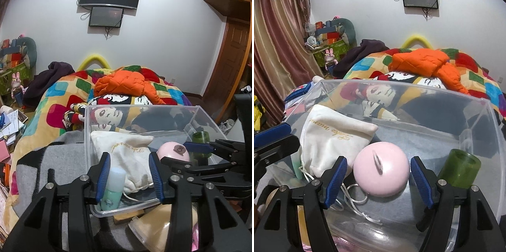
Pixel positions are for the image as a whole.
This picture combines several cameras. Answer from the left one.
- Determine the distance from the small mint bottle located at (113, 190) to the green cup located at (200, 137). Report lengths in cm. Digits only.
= 20.1
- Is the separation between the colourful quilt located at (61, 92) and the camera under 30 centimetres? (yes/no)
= No
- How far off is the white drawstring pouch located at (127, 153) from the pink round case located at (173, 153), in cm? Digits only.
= 7.9
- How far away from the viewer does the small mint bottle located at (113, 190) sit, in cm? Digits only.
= 12.0
